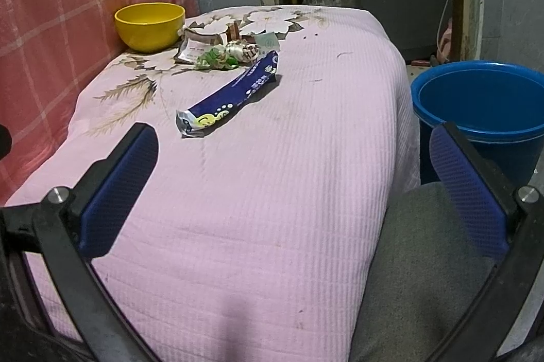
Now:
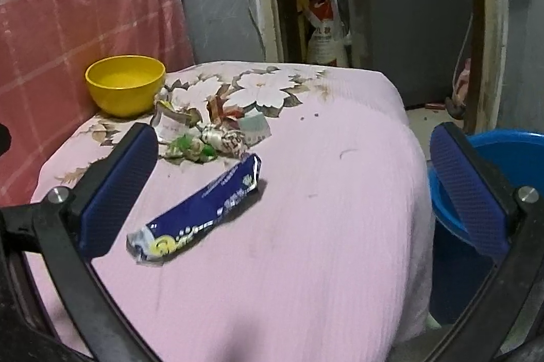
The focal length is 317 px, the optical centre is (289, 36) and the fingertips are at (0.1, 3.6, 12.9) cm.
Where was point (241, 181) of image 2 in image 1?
[263, 71]
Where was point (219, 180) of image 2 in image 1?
[244, 74]
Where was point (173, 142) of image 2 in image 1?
[202, 56]
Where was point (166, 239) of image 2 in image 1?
[206, 116]
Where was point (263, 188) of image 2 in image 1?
[279, 79]
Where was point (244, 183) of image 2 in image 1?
[266, 71]
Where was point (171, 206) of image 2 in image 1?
[206, 96]
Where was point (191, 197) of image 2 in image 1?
[223, 88]
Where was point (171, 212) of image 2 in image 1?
[207, 99]
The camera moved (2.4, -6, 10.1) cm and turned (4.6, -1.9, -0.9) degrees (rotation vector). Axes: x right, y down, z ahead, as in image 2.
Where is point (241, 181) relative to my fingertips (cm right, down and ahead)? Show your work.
Same point in image 1: (263, 71)
Lens distortion: too large to triangulate
Depth by eye ≈ 25.6 cm
Right of the camera ≈ -4.3 cm
Down from the camera ≈ 12.8 cm
Offset = (right, down, depth) - fingertips = (-4.3, 12.8, 25.6) - (0.1, 3.6, 12.9) = (-4.4, 9.2, 12.7) cm
Between the fingers? no
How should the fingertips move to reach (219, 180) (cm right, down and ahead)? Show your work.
Same point in image 1: (244, 74)
Lens distortion: too large to triangulate
Depth by eye ≈ 26.7 cm
Right of the camera ≈ -6.5 cm
Down from the camera ≈ 13.4 cm
Offset = (right, down, depth) - fingertips = (-6.5, 13.4, 26.7) - (0.1, 3.6, 12.9) = (-6.6, 9.8, 13.8) cm
Between the fingers? no
